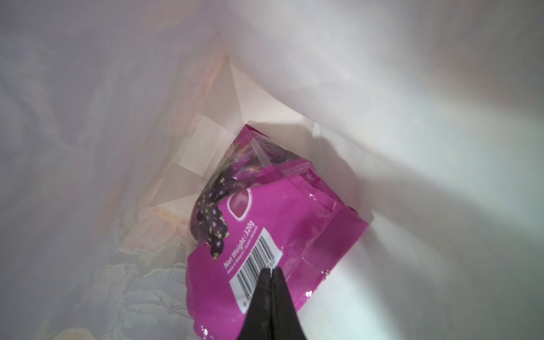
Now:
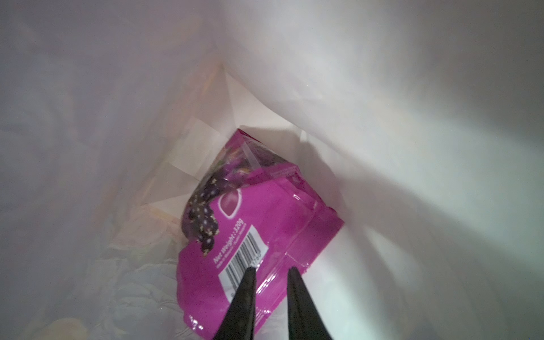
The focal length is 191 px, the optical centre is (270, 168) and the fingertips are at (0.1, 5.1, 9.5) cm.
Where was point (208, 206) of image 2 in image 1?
[216, 208]
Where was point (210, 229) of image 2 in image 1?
[219, 231]
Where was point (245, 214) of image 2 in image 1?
[257, 216]
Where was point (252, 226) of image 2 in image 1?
[264, 229]
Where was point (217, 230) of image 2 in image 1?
[226, 233]
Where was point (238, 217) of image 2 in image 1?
[249, 219]
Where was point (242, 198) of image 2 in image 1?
[253, 199]
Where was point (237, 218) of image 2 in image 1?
[248, 220]
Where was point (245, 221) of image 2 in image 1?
[256, 224]
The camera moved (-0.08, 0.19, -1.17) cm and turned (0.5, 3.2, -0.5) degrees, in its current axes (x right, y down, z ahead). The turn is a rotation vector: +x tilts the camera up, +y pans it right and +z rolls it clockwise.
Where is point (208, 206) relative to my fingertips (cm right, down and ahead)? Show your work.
Match in image 1: (216, 208)
Lens distortion: small
With the camera's turn undone = (216, 208) rotated by (-0.5, -3.2, 0.5) degrees = (204, 210)
Parallax in x = 204 - 208 = -4 px, too small to triangulate
Estimated depth ~ 18.7 cm
Right of the camera = (x - centre x) * depth / focal length = (208 - 270) * 18.7 / 191 = -6.1 cm
Down from the camera = (y - centre y) * depth / focal length = (206 - 168) * 18.7 / 191 = 3.7 cm
Offset = (right, down, depth) - fingertips = (-6.1, 3.7, 18.7) - (0.1, 5.1, 9.5) = (-6.2, -1.4, 9.2) cm
Between the fingers? no
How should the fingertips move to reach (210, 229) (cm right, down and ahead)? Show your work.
Match in image 1: (219, 231)
Lens distortion: small
With the camera's turn undone = (219, 231) rotated by (-0.5, -3.2, 0.5) degrees = (207, 233)
Parallax in y = 233 - 229 = 4 px, too small to triangulate
Estimated depth ~ 18.0 cm
Right of the camera ~ -5.7 cm
Down from the camera ~ 5.4 cm
Offset = (right, down, depth) - fingertips = (-5.7, 5.4, 18.0) - (0.1, 5.1, 9.5) = (-5.8, 0.3, 8.5) cm
Between the fingers? no
